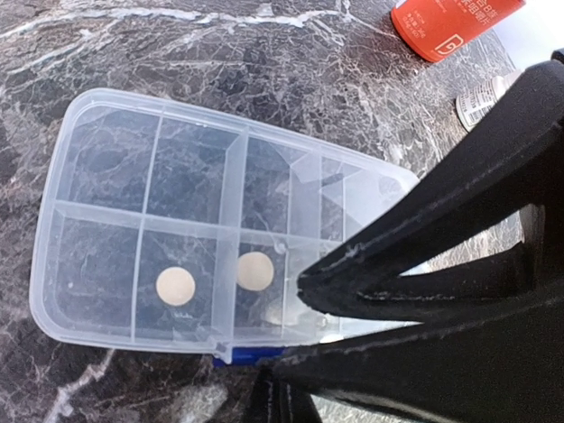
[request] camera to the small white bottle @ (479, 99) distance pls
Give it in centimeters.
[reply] 18 centimeters
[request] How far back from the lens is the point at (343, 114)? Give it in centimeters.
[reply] 14 centimeters
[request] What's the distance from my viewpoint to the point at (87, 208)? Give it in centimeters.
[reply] 8 centimeters
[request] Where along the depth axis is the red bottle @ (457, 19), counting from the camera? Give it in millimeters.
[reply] 147 millimeters
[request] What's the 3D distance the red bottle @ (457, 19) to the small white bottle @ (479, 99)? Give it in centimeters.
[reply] 6 centimeters
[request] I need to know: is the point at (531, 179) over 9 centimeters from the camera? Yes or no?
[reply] no
